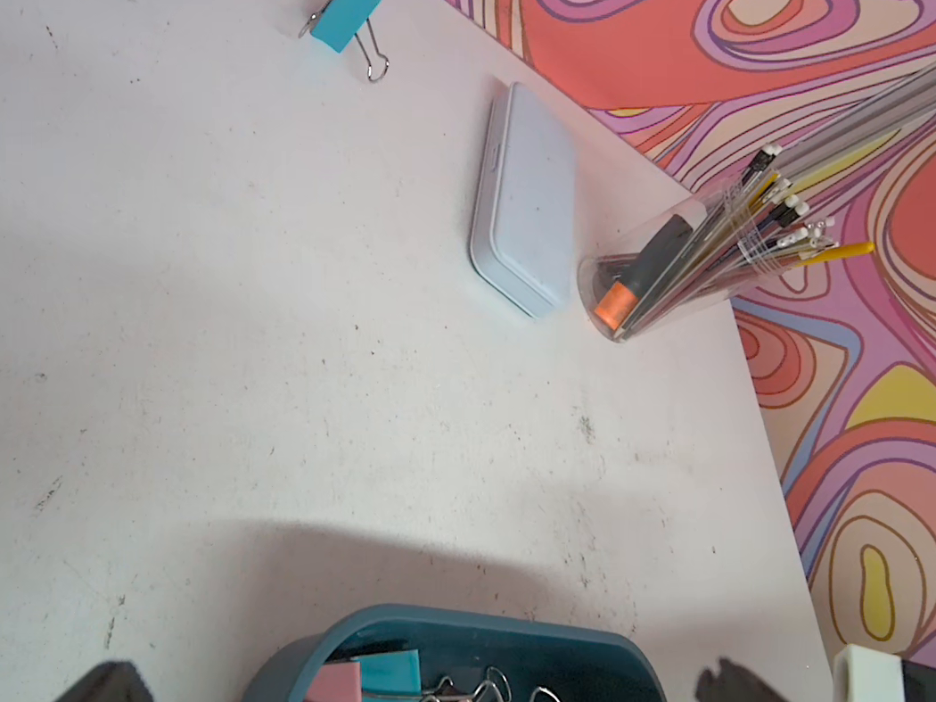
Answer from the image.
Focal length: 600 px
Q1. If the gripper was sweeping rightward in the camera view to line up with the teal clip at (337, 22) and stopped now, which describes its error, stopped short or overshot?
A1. overshot

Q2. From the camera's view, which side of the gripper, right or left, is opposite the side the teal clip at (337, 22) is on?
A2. right

